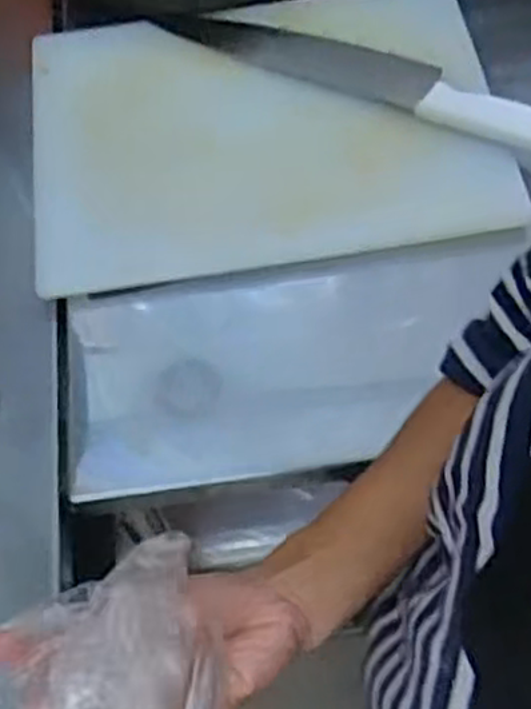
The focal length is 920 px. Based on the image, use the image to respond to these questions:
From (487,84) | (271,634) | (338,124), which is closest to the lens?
(271,634)

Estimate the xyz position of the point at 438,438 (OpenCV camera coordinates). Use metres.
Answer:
(0.085, 0.041, 0.456)

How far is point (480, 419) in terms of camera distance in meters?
0.34

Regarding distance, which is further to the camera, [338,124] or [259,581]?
[338,124]

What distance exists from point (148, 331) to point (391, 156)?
223 mm

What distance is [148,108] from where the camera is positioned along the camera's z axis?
0.71m

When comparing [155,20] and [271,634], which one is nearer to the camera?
[271,634]

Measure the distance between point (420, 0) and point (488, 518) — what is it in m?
0.56

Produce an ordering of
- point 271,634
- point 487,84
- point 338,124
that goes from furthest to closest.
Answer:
point 487,84, point 338,124, point 271,634

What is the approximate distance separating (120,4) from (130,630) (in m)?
0.55

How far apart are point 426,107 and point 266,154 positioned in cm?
12.6

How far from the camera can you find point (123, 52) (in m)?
0.72

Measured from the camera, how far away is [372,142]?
68.5 centimetres

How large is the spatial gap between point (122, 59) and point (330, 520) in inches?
17.23

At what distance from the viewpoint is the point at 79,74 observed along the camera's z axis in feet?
2.35

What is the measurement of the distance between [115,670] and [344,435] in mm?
365

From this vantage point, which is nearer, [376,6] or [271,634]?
[271,634]

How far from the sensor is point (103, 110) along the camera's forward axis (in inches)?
27.89

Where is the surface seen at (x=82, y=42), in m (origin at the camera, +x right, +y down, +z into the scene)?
(-0.148, -0.252, 0.729)

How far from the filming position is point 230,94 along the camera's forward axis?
0.71m

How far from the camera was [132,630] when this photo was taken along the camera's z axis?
340 millimetres

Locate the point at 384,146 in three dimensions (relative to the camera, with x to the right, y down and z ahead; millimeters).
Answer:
(89, -156, 683)

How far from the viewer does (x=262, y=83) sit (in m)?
0.71
